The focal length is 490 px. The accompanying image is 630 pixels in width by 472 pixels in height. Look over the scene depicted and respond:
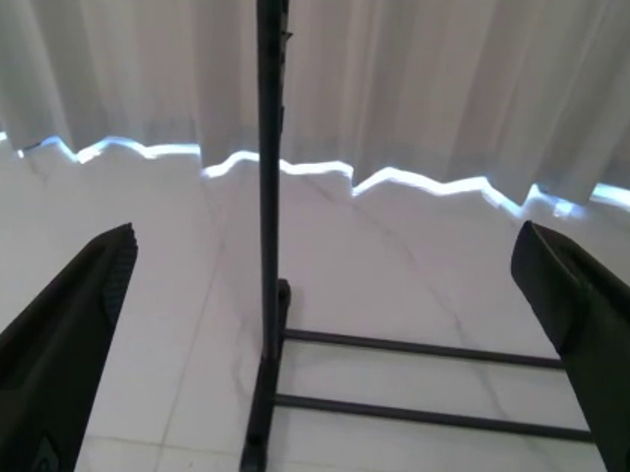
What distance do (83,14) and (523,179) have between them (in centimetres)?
120.9

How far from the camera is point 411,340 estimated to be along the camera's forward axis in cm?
99.3

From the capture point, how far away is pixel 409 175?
1411 millimetres

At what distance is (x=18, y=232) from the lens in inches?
44.20

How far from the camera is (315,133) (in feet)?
4.408

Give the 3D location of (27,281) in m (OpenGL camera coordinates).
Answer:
(-0.618, -0.099, -1.007)

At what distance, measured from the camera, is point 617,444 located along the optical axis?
0.156 metres

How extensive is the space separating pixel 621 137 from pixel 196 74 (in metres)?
1.097

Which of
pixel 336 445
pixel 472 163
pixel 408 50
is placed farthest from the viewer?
pixel 472 163

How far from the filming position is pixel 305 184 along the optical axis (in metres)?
1.371

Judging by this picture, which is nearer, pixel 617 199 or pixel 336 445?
pixel 336 445

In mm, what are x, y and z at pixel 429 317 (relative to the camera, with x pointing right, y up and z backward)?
(241, -174, -1040)

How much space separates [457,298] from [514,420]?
290 millimetres

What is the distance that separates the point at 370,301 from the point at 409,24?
25.60 inches

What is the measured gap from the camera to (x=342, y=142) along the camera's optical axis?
53.49 inches

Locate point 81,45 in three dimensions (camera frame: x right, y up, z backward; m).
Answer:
(-0.602, 0.493, -1.235)

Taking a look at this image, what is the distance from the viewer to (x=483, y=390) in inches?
36.09

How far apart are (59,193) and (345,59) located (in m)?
0.814

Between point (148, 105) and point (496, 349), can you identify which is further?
point (148, 105)

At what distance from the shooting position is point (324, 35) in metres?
1.179

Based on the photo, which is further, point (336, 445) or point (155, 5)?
point (155, 5)

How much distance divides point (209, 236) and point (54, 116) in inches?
23.80

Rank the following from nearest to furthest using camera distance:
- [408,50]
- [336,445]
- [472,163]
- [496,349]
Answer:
[336,445]
[496,349]
[408,50]
[472,163]
